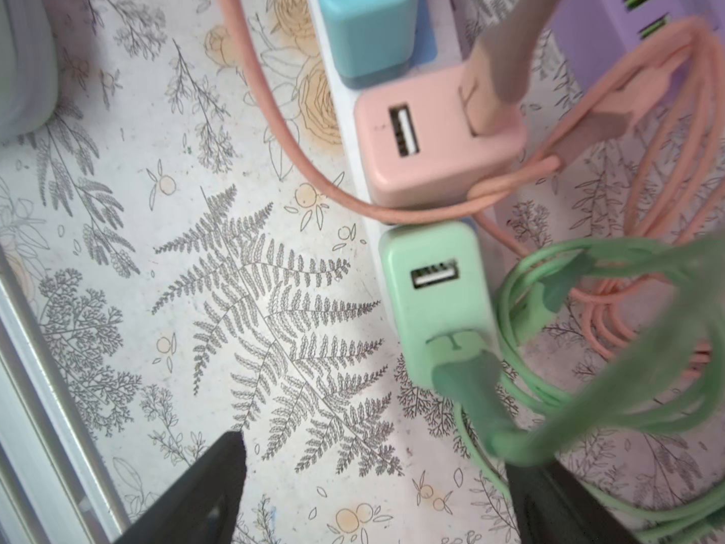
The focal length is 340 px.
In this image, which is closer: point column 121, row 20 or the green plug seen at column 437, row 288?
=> That would be the green plug seen at column 437, row 288.
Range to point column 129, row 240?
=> The camera is 17.0 centimeters from point column 129, row 240.
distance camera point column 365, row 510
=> Close to 17.9 centimeters.
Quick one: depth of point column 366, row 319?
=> Approximately 16.7 centimeters.
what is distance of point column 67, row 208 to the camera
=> About 17.0 centimeters from the camera.
